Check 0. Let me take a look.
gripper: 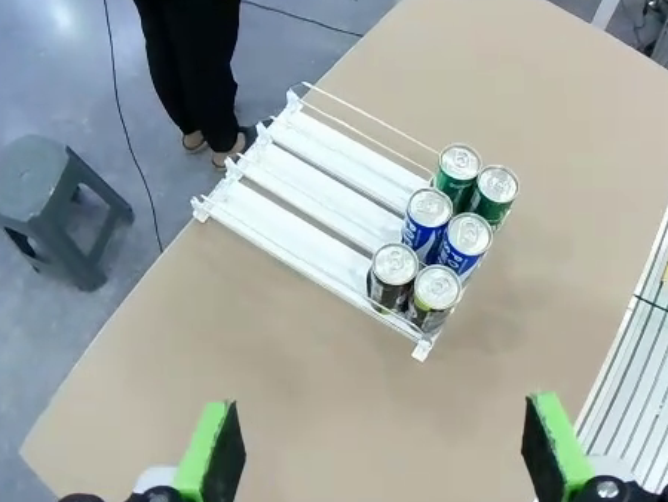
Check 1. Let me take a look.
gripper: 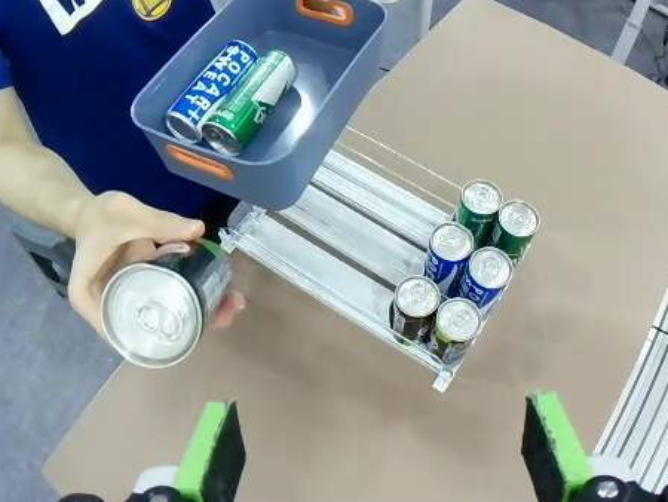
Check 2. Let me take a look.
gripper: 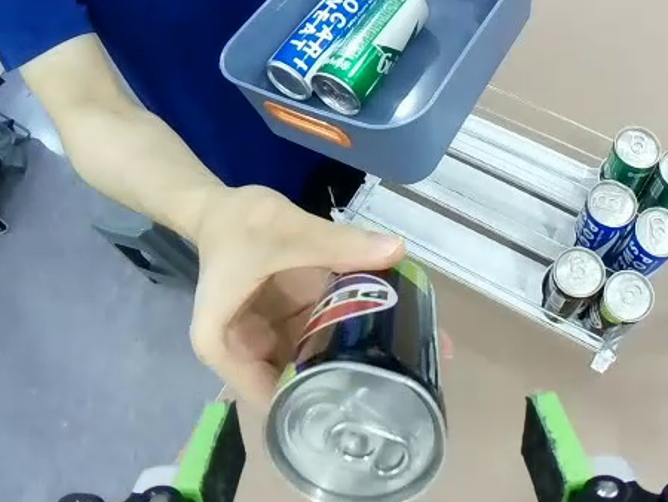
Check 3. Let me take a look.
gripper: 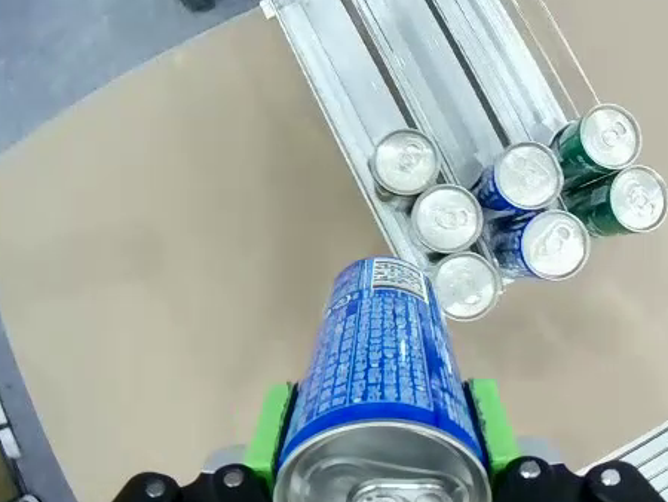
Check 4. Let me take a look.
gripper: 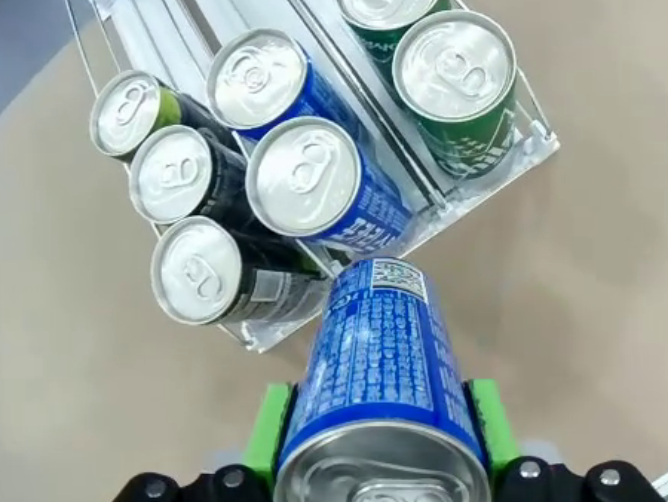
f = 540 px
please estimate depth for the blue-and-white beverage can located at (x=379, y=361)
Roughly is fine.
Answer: 14 cm
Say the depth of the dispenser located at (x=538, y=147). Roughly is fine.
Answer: 32 cm
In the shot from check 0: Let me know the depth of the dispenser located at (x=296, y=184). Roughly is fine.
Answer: 77 cm
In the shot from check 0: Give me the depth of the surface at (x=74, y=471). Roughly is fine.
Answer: 62 cm
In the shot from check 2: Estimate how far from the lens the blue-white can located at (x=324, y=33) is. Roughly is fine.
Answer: 46 cm
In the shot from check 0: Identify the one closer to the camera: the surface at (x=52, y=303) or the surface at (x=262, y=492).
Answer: the surface at (x=262, y=492)
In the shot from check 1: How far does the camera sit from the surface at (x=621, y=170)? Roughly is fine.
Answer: 81 cm
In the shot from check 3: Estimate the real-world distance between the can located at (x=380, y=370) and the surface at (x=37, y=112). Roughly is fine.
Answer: 175 cm
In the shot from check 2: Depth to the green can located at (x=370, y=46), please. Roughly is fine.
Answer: 44 cm
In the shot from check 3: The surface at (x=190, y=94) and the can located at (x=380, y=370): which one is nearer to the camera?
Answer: the can located at (x=380, y=370)
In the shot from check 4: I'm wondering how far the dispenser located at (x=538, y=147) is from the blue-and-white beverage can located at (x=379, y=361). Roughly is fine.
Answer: 24 cm
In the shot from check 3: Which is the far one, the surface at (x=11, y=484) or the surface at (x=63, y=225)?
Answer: the surface at (x=11, y=484)
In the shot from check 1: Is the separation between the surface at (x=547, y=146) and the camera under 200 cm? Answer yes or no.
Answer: yes
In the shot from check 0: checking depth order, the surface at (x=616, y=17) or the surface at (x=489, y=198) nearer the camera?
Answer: the surface at (x=489, y=198)
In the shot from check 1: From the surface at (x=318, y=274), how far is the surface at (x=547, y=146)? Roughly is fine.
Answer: 44 cm
